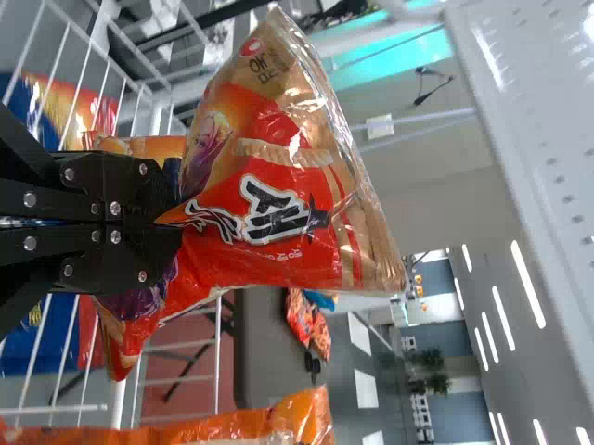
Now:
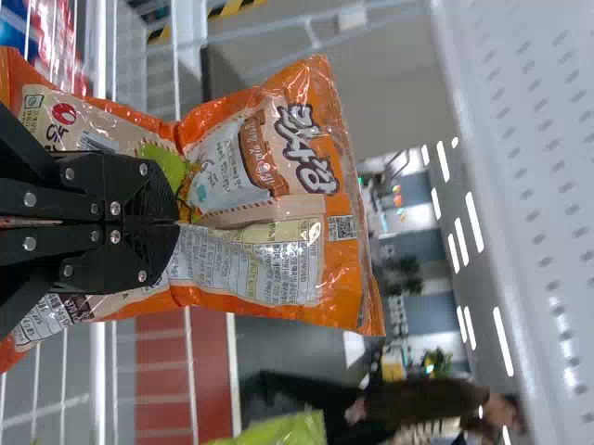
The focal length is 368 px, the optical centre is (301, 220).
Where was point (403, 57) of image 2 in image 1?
[432, 167]
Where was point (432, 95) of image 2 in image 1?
[462, 202]
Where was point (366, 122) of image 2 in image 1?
[393, 225]
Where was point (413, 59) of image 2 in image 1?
[442, 169]
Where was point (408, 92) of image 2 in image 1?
[437, 198]
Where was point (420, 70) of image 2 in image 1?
[450, 180]
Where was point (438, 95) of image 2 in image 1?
[467, 201]
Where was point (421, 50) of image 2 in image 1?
[450, 161]
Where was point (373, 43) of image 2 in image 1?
[402, 152]
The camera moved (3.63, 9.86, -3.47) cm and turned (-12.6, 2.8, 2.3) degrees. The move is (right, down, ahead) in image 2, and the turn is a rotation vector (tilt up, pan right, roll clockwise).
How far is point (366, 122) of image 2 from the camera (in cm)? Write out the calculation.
Same point in image 1: (393, 225)
Lens distortion: small
Without the rotation = (393, 225) rotated by (12.6, -2.8, -2.3) degrees = (374, 140)
Shift in y = 140 - 122 = 18 px
Pixels from centre = 140 - 220 = -80 px
Depth = (focal length · move down - pixels from centre · move ahead) / shift = (368 · 9.86 - (-80) · (-3.47)) / 18 = (3628.48 - 277.6) / 18 = 3350.88 / 18 = 186.2 cm
